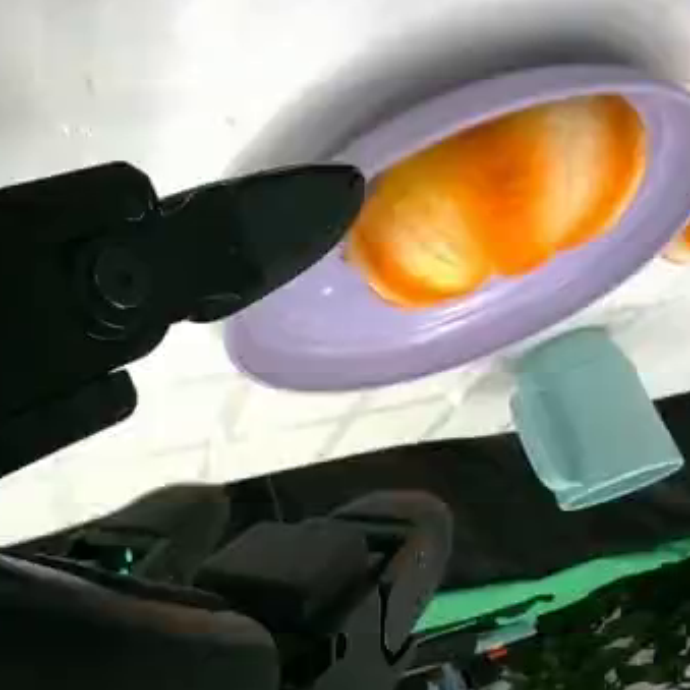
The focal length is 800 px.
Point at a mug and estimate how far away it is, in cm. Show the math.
Location: (595, 438)
Endpoints: (525, 449), (644, 390)
Size in pixels = √((644 - 525)² + (449 - 390)²) = 133 px
Actual size ≈ 8.0 cm
Depth = focal length × actual size / size in pixels = 800 × 8.0 / 133 = 48.1 cm
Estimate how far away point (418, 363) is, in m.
0.397
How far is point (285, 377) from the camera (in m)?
0.355
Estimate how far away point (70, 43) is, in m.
0.193
